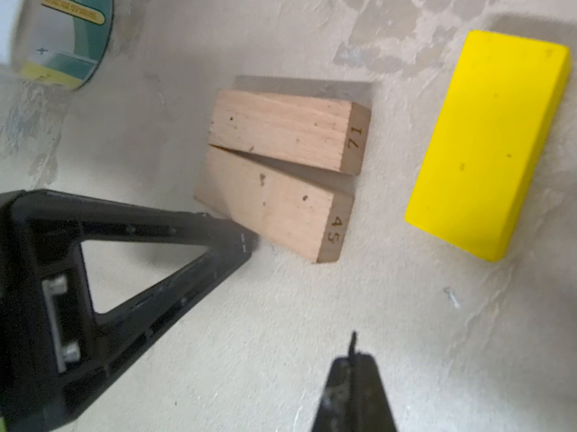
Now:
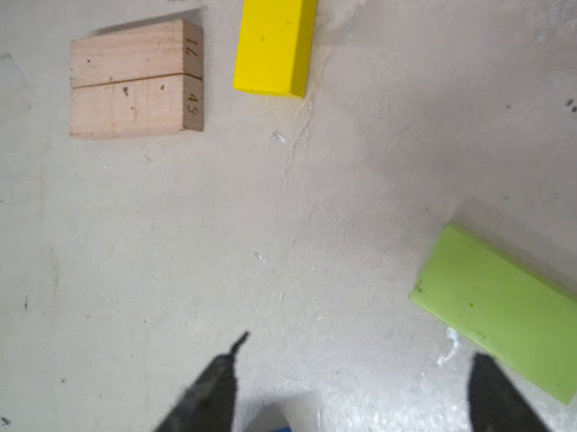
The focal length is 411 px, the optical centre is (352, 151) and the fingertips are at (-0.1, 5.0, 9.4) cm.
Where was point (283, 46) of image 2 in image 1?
[494, 188]
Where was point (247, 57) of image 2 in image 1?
[432, 185]
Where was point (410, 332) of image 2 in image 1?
out of view
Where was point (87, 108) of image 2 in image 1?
[217, 177]
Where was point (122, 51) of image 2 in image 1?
[271, 120]
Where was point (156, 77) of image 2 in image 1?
[302, 171]
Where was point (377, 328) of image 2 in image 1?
out of view
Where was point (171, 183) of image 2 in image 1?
[295, 294]
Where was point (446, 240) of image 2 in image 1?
out of view
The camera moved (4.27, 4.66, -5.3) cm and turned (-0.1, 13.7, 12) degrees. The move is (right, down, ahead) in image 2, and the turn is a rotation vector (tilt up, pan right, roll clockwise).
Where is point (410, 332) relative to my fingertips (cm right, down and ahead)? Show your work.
In image 1: out of view, so can't triangulate
Depth by eye: about 16.7 cm
Right of the camera: about 2.3 cm
Down from the camera: about 6.9 cm
From the fingertips = (right, down, depth) - fingertips = (2.3, 6.9, 16.7) - (-0.1, 5.0, 9.4) = (2.4, 1.9, 7.3) cm
Between the fingers? no
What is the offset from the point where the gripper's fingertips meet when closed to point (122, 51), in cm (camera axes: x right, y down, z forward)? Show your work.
In image 1: (271, 120)
Lens distortion: small
Corrected for the turn = (271, 120) rotated by (0.1, -13.7, -12) degrees = (157, 147)
Shift in y = 147 - 51 = 96 px
Pixels from centre = 147 - 151 = -4 px
Depth = (focal length * move down - pixels from centre * move ahead) / shift = (411 * 4.66 - (-4) * (-5.3)) / 96 = (1915.26 - 21.2) / 96 = 1894.06 / 96 = 19.7 cm
Right of the camera: about -11.0 cm
Down from the camera: about -4.5 cm
From the fingertips = (right, down, depth) - fingertips = (-11.0, -4.5, 19.7) - (-0.1, 5.0, 9.4) = (-10.9, -9.5, 10.3) cm
Between the fingers? no
